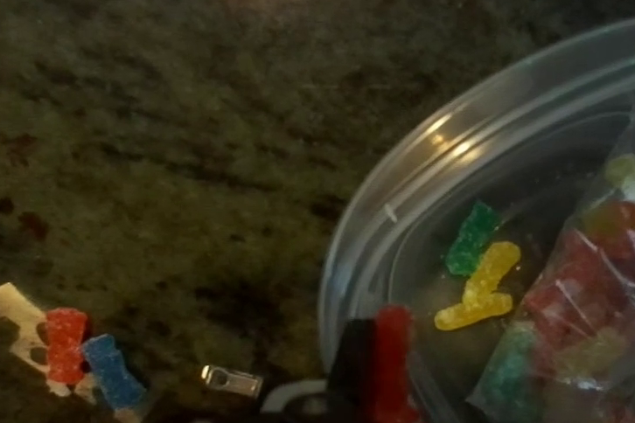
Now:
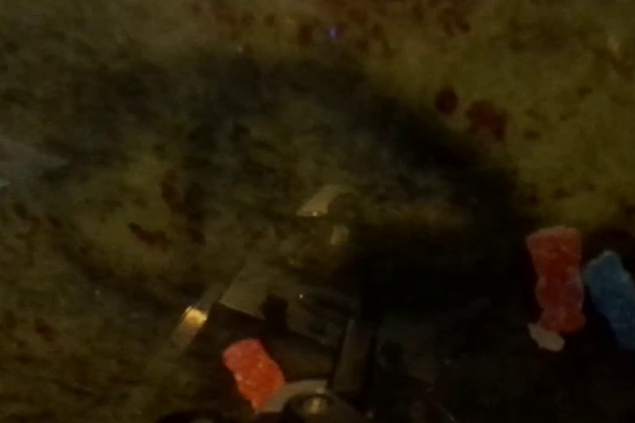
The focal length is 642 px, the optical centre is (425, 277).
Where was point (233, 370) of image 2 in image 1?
out of view
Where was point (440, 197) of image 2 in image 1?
out of view
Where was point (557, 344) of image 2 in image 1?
[64, 392]
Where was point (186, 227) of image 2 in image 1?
out of view
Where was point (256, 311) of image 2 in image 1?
out of view
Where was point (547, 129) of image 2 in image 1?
[75, 242]
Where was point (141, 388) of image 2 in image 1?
out of view
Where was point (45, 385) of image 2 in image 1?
out of view
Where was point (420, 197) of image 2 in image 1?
out of view
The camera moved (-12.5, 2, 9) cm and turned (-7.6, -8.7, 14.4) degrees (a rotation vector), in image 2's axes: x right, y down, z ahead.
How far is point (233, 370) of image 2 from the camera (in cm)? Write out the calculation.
In image 1: out of view, so can't triangulate
Estimated depth ≈ 17.3 cm
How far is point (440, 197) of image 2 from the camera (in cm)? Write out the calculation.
In image 1: out of view, so can't triangulate
Estimated depth ≈ 16.4 cm
